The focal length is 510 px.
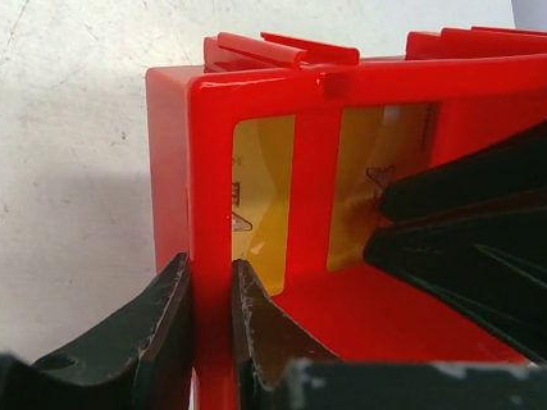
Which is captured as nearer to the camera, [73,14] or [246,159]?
[246,159]

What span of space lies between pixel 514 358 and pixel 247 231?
11.1cm

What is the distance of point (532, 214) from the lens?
151mm

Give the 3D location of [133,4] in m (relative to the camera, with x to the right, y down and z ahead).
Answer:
(-0.086, -0.124, 0.305)

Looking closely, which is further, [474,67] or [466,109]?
[466,109]

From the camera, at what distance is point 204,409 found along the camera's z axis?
13.7cm

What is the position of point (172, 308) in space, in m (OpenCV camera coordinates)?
(-0.021, 0.021, 0.101)

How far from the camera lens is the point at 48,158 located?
0.822ft

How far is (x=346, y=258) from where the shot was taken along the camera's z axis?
0.773 feet

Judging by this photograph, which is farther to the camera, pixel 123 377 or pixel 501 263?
pixel 501 263

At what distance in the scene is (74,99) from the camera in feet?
0.875

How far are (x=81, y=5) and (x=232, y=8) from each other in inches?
4.74

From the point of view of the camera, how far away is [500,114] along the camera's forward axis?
22.5 centimetres

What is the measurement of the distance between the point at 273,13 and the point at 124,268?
0.237m

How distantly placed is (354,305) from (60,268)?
144 mm

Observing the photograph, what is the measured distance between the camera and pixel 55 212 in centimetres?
24.8

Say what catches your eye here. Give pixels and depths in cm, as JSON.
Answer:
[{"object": "red plastic bin", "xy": [373, 77], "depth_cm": 12.7}]

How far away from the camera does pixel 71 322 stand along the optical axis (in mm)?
243
